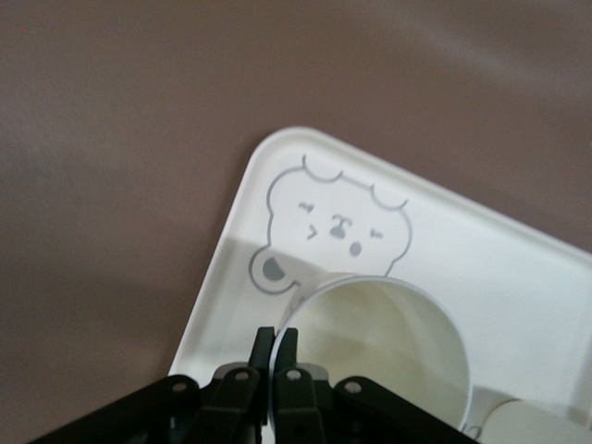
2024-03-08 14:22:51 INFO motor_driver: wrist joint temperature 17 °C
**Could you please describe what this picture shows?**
A black gripper is holding the rim of a white cup over a white tray decorated with a grey cartoon bear, all on a brown surface, with part of another pale object at the lower right.

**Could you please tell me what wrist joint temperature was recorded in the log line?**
The recorded wrist joint temperature was 17 °C.

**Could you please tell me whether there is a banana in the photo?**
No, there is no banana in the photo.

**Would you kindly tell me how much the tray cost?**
I'm sorry, but I can't tell the tray's price from the photo.

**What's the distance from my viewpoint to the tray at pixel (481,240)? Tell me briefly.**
Roughly 25.5 cm.

